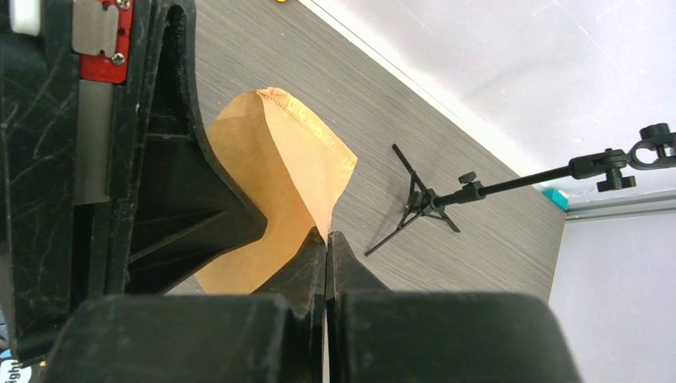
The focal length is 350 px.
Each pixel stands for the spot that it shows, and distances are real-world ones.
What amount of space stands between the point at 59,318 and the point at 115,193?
36 millimetres

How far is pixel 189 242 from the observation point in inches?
5.32

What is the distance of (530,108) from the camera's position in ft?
1.891

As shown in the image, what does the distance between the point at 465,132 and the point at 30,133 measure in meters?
0.673

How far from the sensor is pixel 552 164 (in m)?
0.664

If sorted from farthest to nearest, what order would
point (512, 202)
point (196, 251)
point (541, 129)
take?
1. point (512, 202)
2. point (541, 129)
3. point (196, 251)

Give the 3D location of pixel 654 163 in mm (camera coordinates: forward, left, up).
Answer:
(282, -265, 26)

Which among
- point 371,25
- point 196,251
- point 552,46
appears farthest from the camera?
point 371,25

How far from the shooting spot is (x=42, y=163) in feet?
0.213

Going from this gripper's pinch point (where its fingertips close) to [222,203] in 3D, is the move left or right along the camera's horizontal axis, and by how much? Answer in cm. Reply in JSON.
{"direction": "left", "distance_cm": 4.1}

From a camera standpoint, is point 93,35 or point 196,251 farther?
point 196,251

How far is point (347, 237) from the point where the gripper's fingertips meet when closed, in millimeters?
367

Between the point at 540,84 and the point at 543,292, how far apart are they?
398mm

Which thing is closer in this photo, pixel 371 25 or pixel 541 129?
pixel 371 25

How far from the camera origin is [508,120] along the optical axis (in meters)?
0.618

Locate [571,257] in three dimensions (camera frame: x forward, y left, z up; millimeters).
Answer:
(701, -487, -126)

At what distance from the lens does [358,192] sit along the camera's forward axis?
533 millimetres

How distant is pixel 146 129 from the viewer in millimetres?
79

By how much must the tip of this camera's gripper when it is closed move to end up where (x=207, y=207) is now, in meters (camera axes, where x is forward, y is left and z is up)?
(-0.017, 0.045, 0.014)

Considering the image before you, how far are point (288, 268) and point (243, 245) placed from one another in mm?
63

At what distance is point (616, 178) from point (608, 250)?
47.7 cm

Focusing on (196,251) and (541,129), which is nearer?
(196,251)

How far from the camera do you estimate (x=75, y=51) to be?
6.1cm

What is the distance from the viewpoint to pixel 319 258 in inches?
4.21

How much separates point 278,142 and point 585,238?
784 mm

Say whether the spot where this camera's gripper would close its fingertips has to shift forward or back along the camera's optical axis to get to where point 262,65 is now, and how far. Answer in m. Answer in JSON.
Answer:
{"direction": "forward", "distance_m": 0.354}

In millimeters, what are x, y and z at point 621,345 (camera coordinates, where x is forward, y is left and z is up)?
(556, -469, -243)
